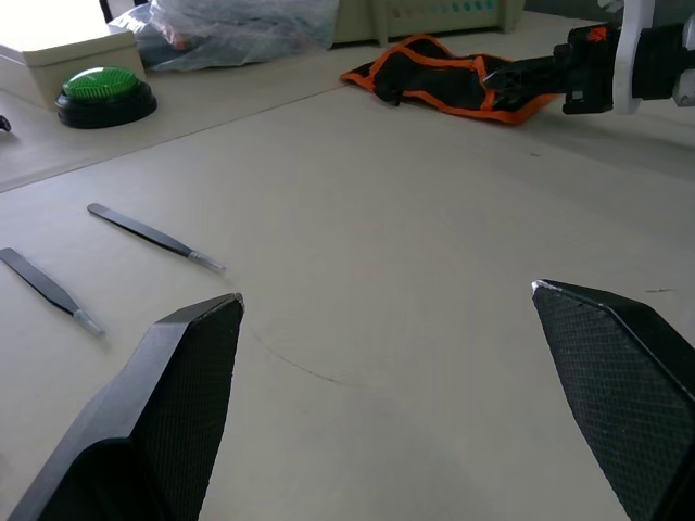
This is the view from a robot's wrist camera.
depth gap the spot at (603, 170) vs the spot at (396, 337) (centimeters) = 11.1
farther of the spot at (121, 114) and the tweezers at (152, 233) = spot at (121, 114)
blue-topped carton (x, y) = can't see any blue-topped carton
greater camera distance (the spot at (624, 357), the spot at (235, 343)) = spot at (235, 343)
